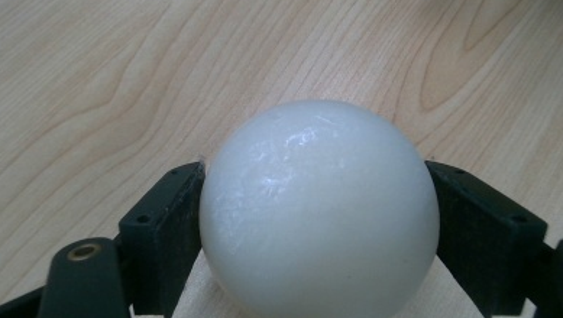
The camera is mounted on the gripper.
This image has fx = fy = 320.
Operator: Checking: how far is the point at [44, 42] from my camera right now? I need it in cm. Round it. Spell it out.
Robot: fifteen centimetres
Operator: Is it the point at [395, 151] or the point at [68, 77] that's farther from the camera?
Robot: the point at [68, 77]
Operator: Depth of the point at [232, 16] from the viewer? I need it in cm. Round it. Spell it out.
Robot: fifteen centimetres
